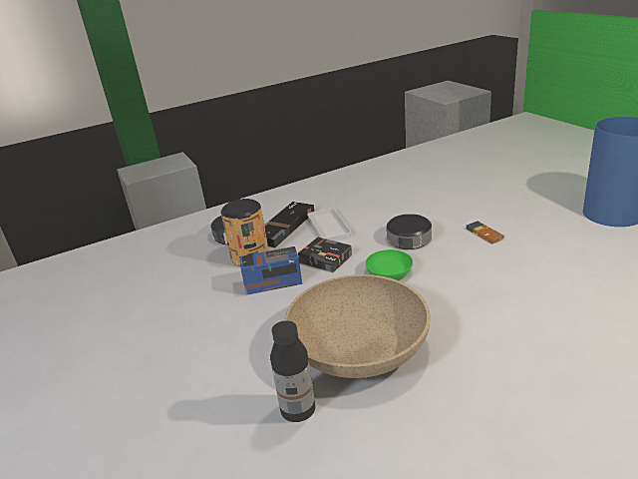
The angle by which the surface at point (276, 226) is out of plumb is 90 deg.
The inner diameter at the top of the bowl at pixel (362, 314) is 0.197 m.
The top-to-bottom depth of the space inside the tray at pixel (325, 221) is 0.010 m.
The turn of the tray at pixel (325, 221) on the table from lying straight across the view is 74 deg.
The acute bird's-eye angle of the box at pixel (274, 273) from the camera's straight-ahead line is 82 deg.
